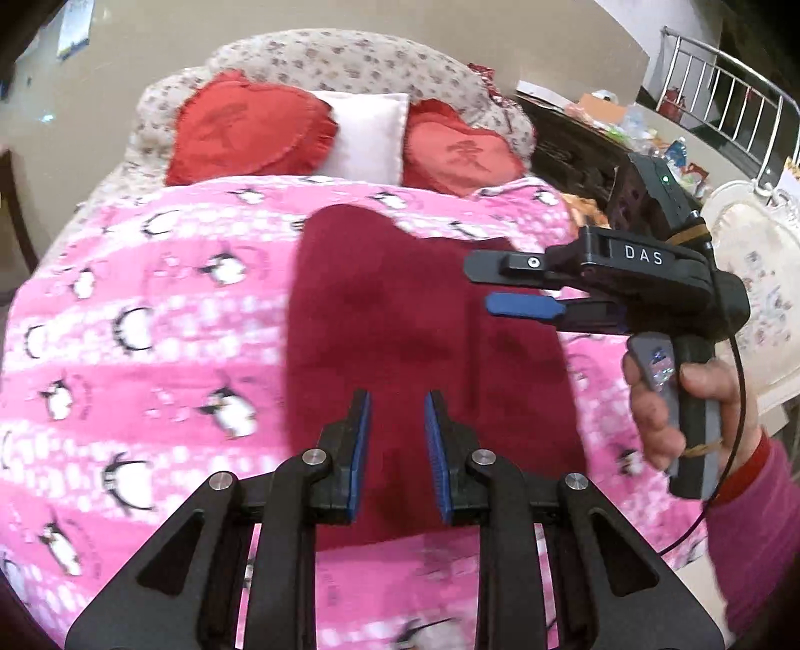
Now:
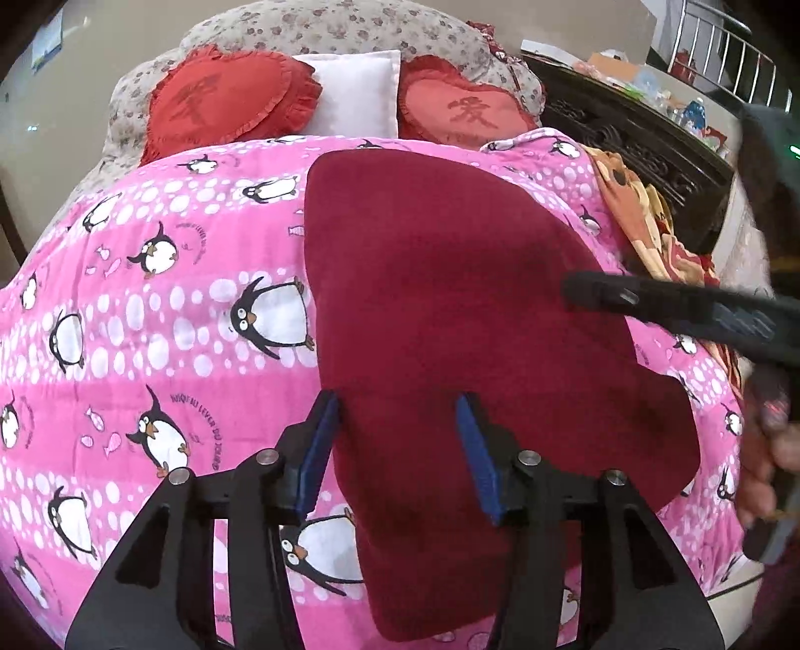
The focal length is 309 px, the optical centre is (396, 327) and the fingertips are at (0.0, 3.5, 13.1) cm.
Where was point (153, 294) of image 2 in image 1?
[226, 300]
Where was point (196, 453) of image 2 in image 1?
[263, 421]
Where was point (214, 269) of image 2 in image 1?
[280, 285]
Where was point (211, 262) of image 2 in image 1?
[277, 280]
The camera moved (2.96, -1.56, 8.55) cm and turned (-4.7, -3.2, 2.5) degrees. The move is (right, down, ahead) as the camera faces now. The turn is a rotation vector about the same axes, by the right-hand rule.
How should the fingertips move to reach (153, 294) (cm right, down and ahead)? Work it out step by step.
In image 1: (226, 300)
Lens distortion: too large to triangulate
Depth by eye ≈ 16.4 cm
Right of the camera ≈ -16.8 cm
Down from the camera ≈ -2.2 cm
From the fingertips = (right, down, depth) − fingertips = (-16.8, -2.2, 16.4) − (0.0, 3.5, 13.1) = (-16.8, -5.7, 3.3) cm
Between the fingers? no
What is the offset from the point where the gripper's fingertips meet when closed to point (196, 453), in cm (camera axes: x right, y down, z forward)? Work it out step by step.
In image 1: (263, 421)
Lens distortion: too large to triangulate
Depth by eye ≈ 14.4 cm
Right of the camera ≈ -11.9 cm
Down from the camera ≈ 7.5 cm
From the fingertips = (right, down, depth) − fingertips = (-11.9, 7.5, 14.4) − (0.0, 3.5, 13.1) = (-11.9, 4.0, 1.3) cm
Between the fingers? no
